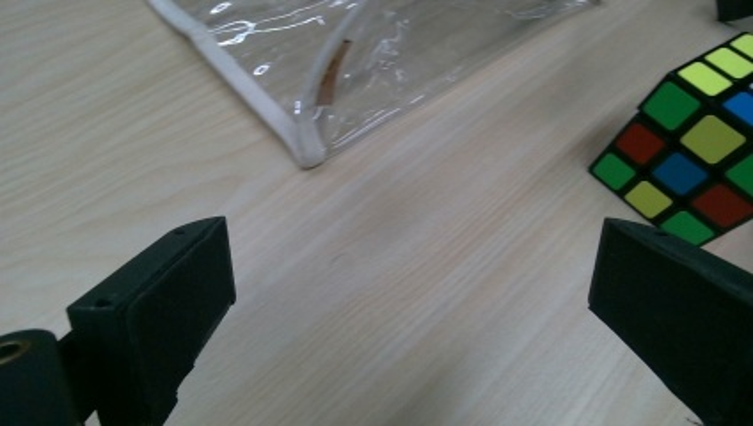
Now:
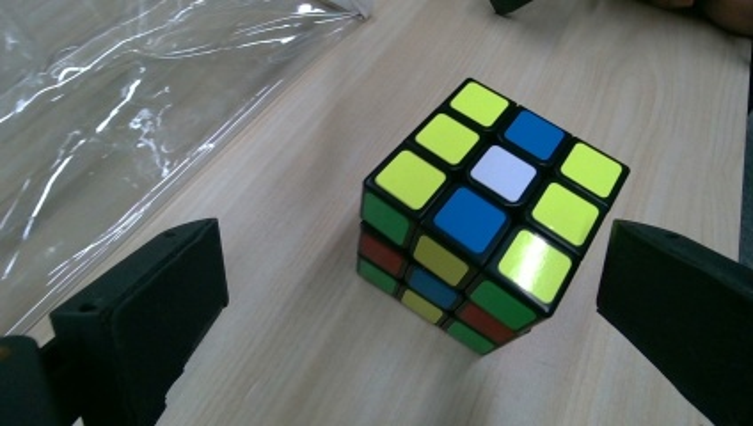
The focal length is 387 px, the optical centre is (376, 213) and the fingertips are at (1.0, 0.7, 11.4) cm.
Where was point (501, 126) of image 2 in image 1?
out of view
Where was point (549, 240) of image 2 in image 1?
out of view
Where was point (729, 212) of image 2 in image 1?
out of view
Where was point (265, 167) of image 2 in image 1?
[510, 92]
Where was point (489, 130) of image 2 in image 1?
out of view
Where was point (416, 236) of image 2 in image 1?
[698, 118]
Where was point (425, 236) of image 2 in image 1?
[710, 116]
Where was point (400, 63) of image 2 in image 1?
[627, 40]
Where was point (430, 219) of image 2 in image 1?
[720, 103]
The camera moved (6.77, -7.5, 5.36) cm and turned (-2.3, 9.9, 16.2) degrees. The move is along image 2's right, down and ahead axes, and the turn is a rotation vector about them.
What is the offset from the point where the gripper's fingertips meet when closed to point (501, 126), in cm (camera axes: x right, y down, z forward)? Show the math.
Match in image 1: out of view, so can't triangulate
Estimated depth ≈ 11.4 cm
Right of the camera = (x − centre x) × depth ÷ focal length = (501 − 376) × 11.4 ÷ 387 = 3.7 cm
Down from the camera = (y − centre y) × depth ÷ focal length = (126 − 213) × 11.4 ÷ 387 = -2.6 cm
From the fingertips = (right, down, depth) − fingertips = (3.7, -2.6, 11.4) − (1.0, 0.7, 11.4) = (2.7, -3.3, 0.0) cm
Would closing now pinch that exact spot? no
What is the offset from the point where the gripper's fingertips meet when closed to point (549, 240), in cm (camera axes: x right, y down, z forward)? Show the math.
Match in image 1: out of view, so can't triangulate
Estimated depth ≈ 9.7 cm
Right of the camera = (x − centre x) × depth ÷ focal length = (549 − 376) × 9.7 ÷ 387 = 4.3 cm
Down from the camera = (y − centre y) × depth ÷ focal length = (240 − 213) × 9.7 ÷ 387 = 0.7 cm
From the fingertips = (right, down, depth) − fingertips = (4.3, 0.7, 9.7) − (1.0, 0.7, 11.4) = (3.3, 0.0, -1.7) cm
Would closing now pinch that exact spot? maybe
